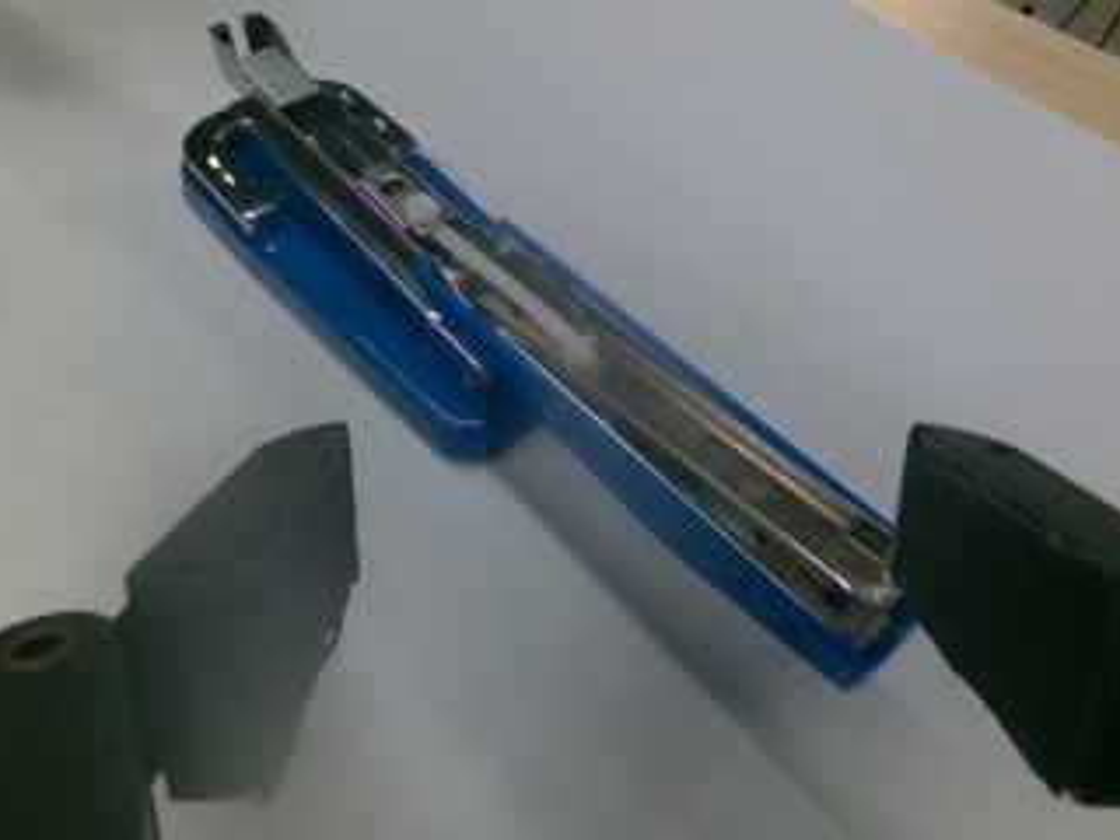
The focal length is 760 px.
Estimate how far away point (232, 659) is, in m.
0.064
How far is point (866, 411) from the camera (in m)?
0.182
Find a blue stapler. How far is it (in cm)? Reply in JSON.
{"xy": [491, 344], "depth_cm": 15.2}
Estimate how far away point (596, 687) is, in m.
0.142
